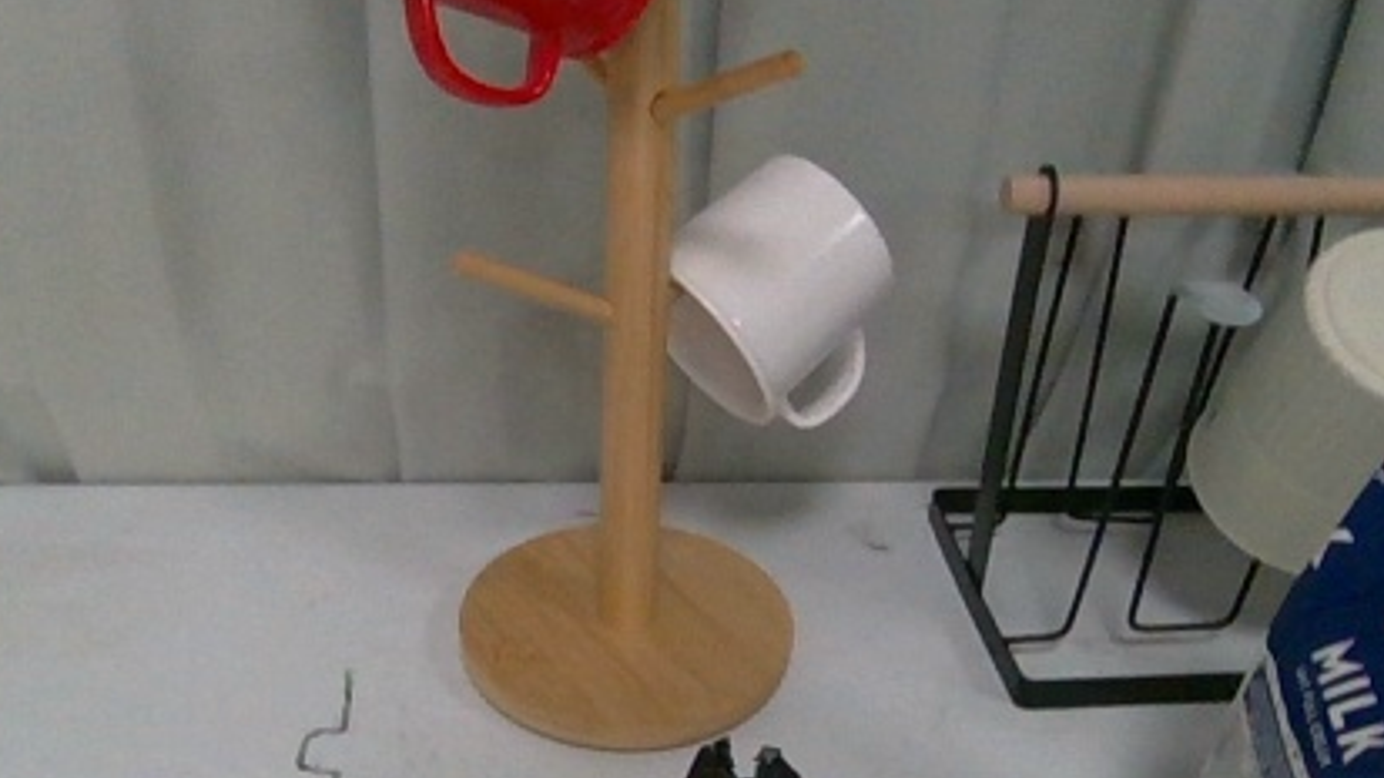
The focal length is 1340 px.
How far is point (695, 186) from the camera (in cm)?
49.9
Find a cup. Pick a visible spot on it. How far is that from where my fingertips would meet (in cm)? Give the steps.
Where the fingertips would meet: at (710, 759), depth ≈ 10.2 cm
Cup: at (782, 263), depth ≈ 43.8 cm
Ahead = object depth - fingertip depth = 43.8 - 10.2 = 33.6 cm
Right of the fingertips ≈ 5.3 cm
Down from the fingertips ≈ -9.1 cm
Straight-line distance = √(ahead² + right² + down²) = √(33.6² + 5.3² + (-9.1)²) = 35.2 cm
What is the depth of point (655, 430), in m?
0.45
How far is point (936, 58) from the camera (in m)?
0.47
